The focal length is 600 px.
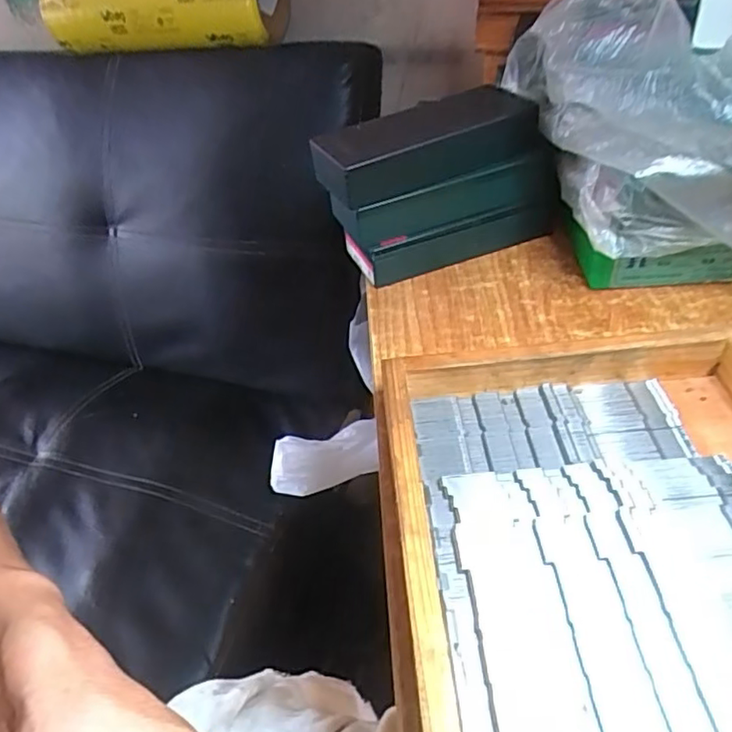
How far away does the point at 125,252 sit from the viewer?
885 millimetres

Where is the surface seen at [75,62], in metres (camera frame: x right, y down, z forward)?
(-0.425, -0.445, 0.880)

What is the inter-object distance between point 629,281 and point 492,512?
21.6 centimetres

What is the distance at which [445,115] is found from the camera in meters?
0.419

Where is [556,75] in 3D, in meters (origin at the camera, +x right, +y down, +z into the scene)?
(0.112, -0.171, 0.353)

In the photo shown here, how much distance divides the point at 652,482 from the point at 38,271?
969 millimetres

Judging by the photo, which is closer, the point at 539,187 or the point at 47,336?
the point at 539,187

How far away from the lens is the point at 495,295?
1.379ft

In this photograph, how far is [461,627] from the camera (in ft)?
0.813

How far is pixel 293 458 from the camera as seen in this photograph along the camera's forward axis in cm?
69.1

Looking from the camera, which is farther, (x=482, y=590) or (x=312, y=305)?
(x=312, y=305)

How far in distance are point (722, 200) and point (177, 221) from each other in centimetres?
67.6

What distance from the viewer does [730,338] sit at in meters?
0.324

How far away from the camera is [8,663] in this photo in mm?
220

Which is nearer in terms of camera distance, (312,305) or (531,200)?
(531,200)

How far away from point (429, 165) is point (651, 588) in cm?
28.3

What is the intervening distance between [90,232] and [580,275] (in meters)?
0.748

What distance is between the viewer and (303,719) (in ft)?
1.376

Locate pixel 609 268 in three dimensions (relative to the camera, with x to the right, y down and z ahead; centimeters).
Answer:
(16.2, -6.5, 40.1)

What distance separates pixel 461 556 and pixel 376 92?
2.289 ft

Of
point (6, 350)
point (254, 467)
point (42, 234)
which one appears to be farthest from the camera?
point (6, 350)

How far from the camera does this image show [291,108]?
0.736 m

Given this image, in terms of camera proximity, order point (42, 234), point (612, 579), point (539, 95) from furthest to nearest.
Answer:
point (42, 234), point (539, 95), point (612, 579)
